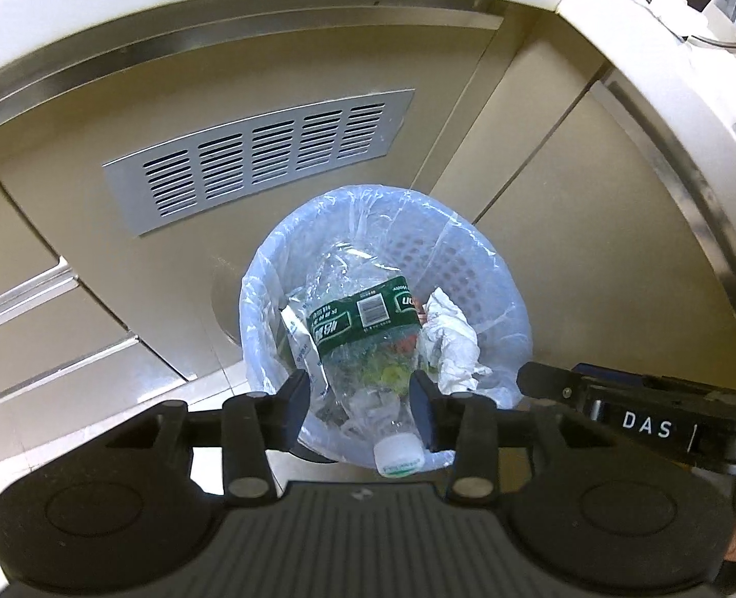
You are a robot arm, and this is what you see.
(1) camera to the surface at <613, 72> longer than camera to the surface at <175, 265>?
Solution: No
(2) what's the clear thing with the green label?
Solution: It's a plastic bottle with a white cap.
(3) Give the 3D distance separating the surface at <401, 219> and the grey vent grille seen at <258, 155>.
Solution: Around 0.158 m
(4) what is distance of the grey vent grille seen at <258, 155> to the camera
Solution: Around 0.249 m
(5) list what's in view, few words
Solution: gripper, trash bin, plastic bottle, crumpled tissue, vent, cabinets
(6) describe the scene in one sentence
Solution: A black gripper is over a lined trash bin holding an empty plastic bottle and other litter, next to beige cabinet panels with a metal vent.
